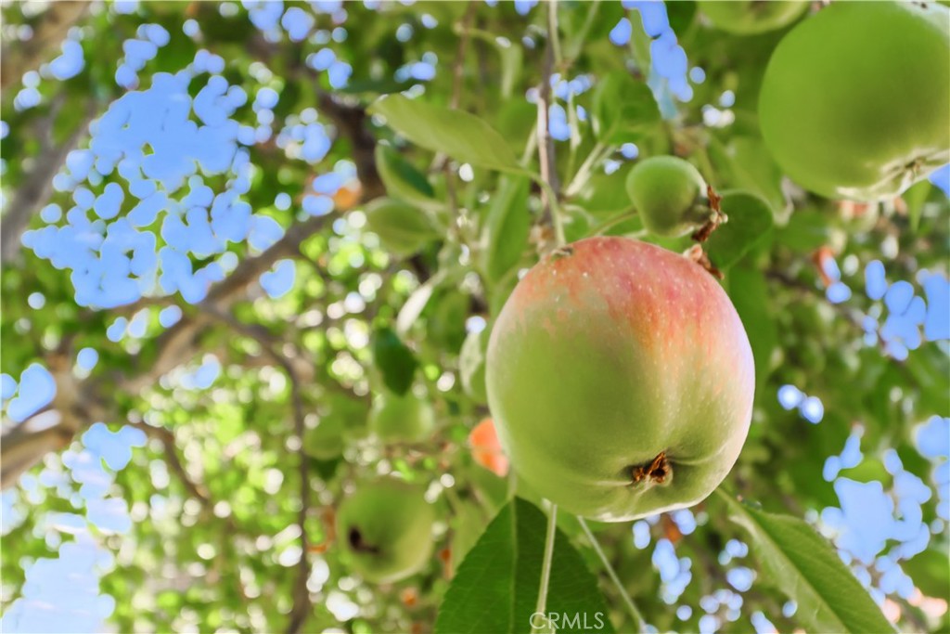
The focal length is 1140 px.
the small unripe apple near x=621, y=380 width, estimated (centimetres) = 6.6
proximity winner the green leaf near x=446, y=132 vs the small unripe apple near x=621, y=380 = small unripe apple
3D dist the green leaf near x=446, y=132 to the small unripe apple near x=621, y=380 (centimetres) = 11.0
